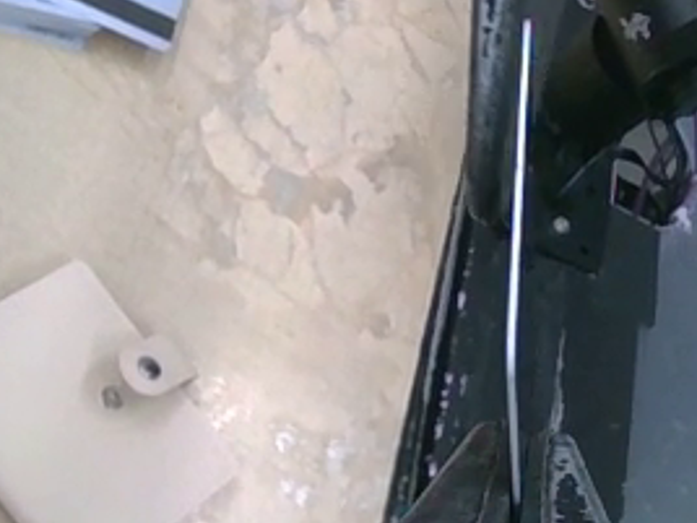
Input: Please tell me the depth of the spot at pixel (661, 58) as seen from the camera. (in m)
Output: It's 0.526 meters away.
Input: Which is closer to where the photo was taken from, the spot at pixel (661, 180) or the spot at pixel (141, 323)?
Output: The spot at pixel (141, 323) is the nearer one.
Input: Estimate how far from the lens the spot at pixel (63, 316) is. (in m)
Output: I'd estimate 0.456 meters.
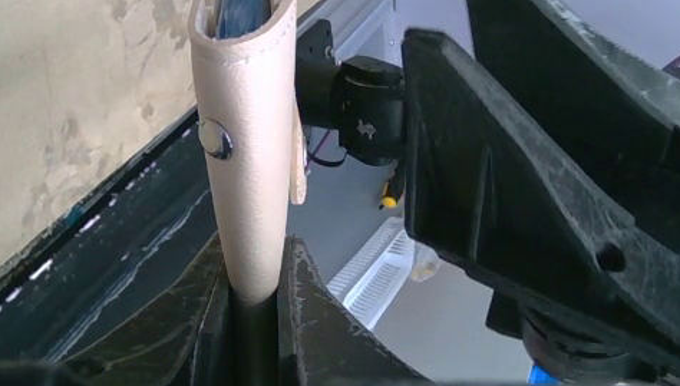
Input: Please tell me the depth of the spot at pixel (347, 23) as seen from the camera. (in m)
Output: It's 0.725 meters away.
Input: Which is closer to where the photo was taken from, the spot at pixel (663, 332) or the spot at pixel (46, 286)?
Output: The spot at pixel (663, 332) is the nearer one.
Input: Estimate how far from the lens the spot at pixel (264, 128) is. (in m)
Output: I'd estimate 0.090 meters.
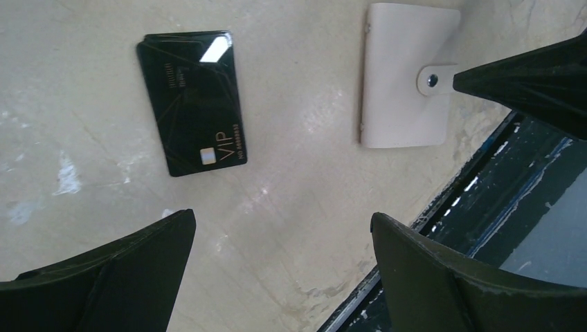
Input: Please tell me the depth of the spot at pixel (73, 208) as seen from the camera. (in m)
Output: It's 0.200 meters away.
Input: Which is closer to where the photo was taken from, the spot at pixel (181, 23) or the spot at pixel (563, 61)?
Output: The spot at pixel (563, 61) is the nearer one.
Input: Estimate how far from the lens the spot at pixel (263, 41) is. (in m)
Output: I'd estimate 0.205 meters.
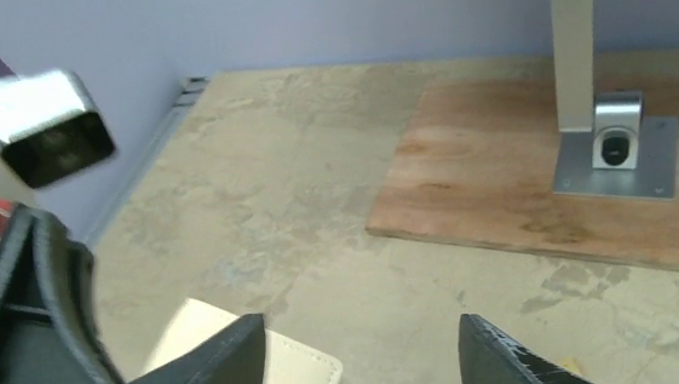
Input: Please tell me the depth of the spot at pixel (674, 196) as seen from the camera. (in m)
Output: It's 0.424 meters away.
Input: Which is closer to where the photo was taken from, the spot at pixel (492, 305) or the spot at pixel (229, 299)?
Output: The spot at pixel (492, 305) is the nearer one.
Input: Estimate how far from the lens the spot at pixel (446, 116) is. (in m)
Output: I'd estimate 0.589 meters.
